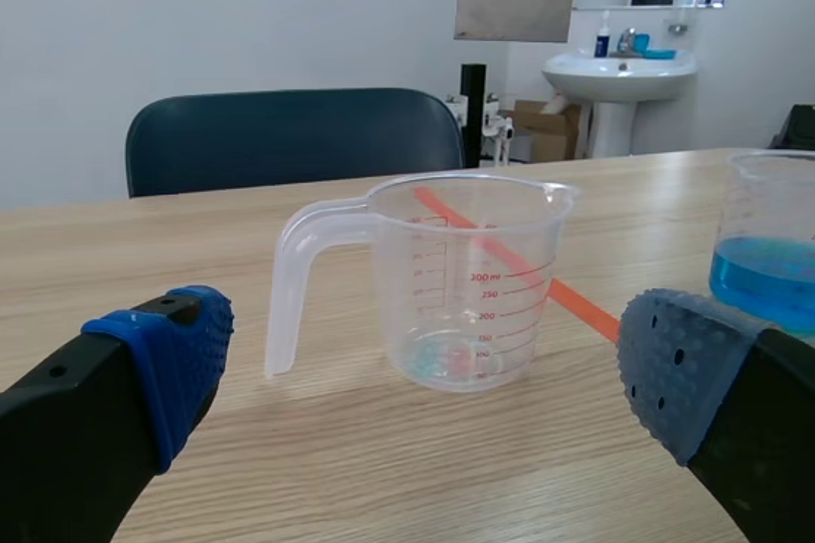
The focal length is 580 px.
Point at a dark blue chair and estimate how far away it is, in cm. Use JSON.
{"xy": [294, 136], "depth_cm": 75.1}
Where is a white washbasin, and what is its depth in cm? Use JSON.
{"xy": [622, 70], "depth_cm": 224.8}
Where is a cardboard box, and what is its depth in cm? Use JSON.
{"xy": [540, 120], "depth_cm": 254.4}
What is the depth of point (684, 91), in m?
2.404
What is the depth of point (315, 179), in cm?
76.2
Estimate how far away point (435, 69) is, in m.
1.853
